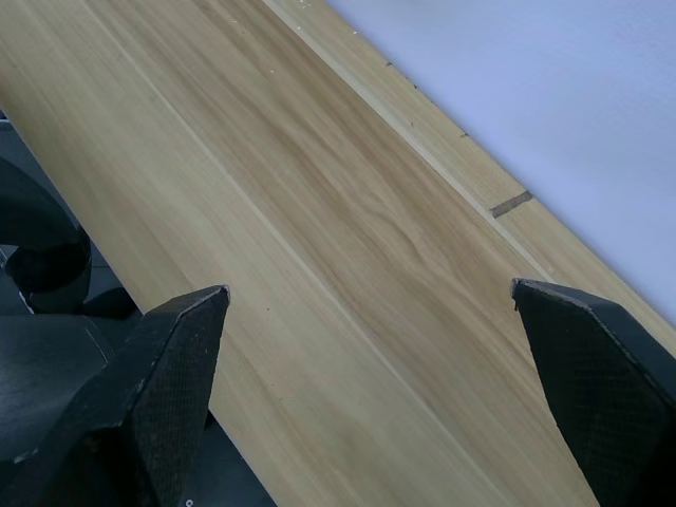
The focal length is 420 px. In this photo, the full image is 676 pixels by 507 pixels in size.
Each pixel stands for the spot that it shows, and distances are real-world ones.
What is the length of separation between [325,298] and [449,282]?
0.286 ft

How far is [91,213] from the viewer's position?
0.279 m

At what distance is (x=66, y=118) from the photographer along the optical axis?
305mm

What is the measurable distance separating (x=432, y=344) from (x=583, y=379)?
0.198 m

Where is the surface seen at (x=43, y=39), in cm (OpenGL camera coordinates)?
(-24.1, 17.4, -33.2)

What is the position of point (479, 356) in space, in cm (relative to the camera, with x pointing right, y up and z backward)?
(9.2, -6.9, -26.9)

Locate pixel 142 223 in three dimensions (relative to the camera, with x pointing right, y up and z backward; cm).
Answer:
(-13.4, 1.9, -27.8)

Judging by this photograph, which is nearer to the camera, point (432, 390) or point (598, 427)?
point (598, 427)

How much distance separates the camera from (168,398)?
0.067 metres

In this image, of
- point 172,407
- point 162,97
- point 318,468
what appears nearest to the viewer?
point 172,407

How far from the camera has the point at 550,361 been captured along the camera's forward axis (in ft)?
0.288

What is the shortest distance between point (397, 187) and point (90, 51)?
274 millimetres

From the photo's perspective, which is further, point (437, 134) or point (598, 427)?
point (437, 134)

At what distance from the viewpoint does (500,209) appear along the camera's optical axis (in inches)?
12.71

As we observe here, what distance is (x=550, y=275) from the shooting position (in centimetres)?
30.2

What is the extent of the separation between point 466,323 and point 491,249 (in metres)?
0.062

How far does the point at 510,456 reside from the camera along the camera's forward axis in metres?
0.245

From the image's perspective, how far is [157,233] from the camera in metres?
0.276

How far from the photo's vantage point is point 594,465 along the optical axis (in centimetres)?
7.3

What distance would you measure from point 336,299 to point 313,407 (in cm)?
6.9

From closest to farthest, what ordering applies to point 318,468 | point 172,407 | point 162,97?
point 172,407 → point 318,468 → point 162,97

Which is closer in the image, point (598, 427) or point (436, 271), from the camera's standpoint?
point (598, 427)

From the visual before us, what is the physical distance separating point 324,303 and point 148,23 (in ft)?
0.956
